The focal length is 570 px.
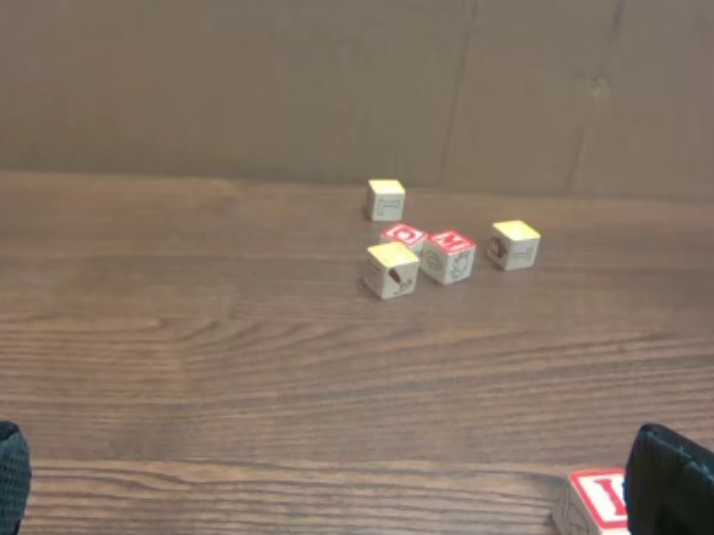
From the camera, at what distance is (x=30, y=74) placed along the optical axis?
55.1 cm

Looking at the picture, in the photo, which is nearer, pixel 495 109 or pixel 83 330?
pixel 83 330

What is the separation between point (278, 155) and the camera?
2.006 ft

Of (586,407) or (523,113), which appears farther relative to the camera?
(523,113)

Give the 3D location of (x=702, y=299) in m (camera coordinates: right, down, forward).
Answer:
(0.283, 0.026, 0.486)

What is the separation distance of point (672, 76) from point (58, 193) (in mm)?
632

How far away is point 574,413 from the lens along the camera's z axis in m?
0.356

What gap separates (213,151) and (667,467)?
1.902 feet

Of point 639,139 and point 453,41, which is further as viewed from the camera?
point 639,139

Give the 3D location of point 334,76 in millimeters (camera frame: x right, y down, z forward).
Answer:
(-24, -193, 570)

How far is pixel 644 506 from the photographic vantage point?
0.087 meters

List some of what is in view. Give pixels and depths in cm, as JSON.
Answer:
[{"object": "red-and-white block", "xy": [597, 511], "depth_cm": 25.9}, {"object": "cardboard wall", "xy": [197, 42], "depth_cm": 54.5}]

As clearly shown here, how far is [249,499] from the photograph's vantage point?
279mm

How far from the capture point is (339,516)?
0.277 metres

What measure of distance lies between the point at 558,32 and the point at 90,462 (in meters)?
0.544

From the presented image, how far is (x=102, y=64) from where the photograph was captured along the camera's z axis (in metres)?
0.550

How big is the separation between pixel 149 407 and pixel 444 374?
7.18 inches

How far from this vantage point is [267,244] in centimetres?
49.5
